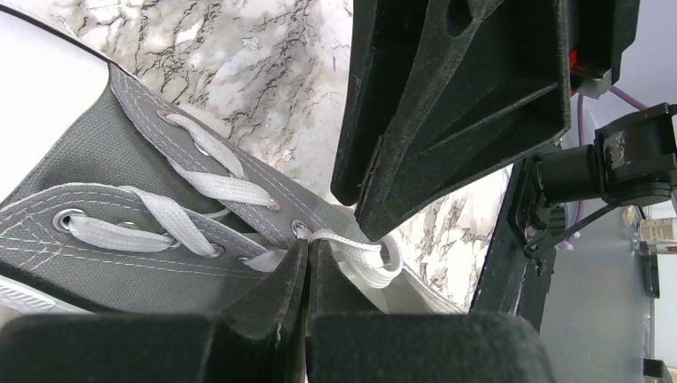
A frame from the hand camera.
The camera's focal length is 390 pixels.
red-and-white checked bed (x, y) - Can't see any red-and-white checked bed.
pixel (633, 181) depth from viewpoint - 37.5 centimetres.
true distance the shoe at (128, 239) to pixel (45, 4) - 11.1 centimetres.
